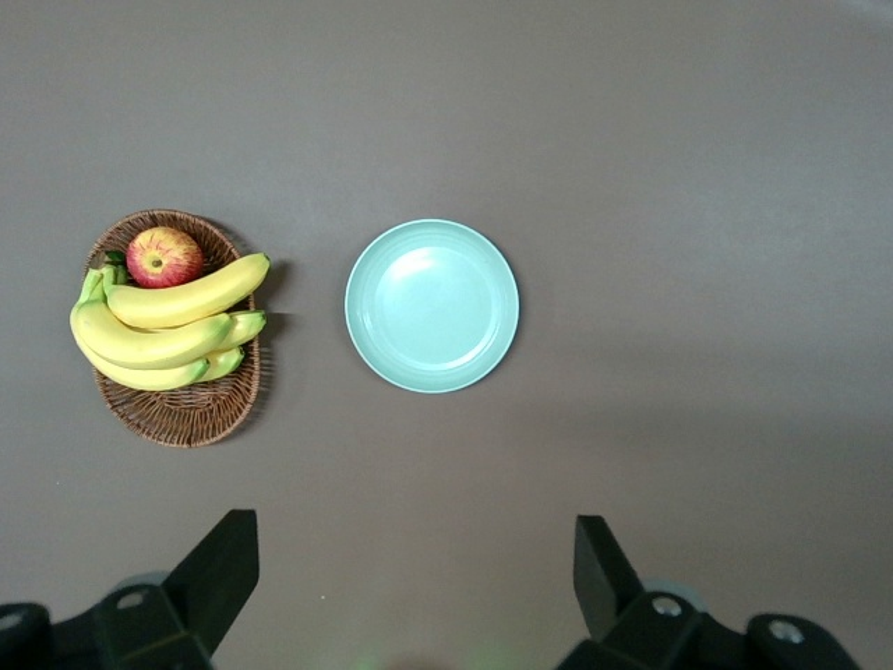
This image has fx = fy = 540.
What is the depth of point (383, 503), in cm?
67.8
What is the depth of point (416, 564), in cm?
68.8
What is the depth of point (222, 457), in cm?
68.0
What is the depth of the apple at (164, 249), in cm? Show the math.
True size ≈ 6.5 cm
Edge pixels: (164, 226), (164, 286)
Apparent size = 286 - 226 = 60 px
Distance = focal length · true size / apparent size = 540 · 6.5 / 60 = 58.5 cm
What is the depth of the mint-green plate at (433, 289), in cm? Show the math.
True size ≈ 19.8 cm
Edge pixels: (431, 219), (431, 392)
Apparent size = 392 - 219 = 173 px
Distance = focal length · true size / apparent size = 540 · 19.8 / 173 = 61.8 cm
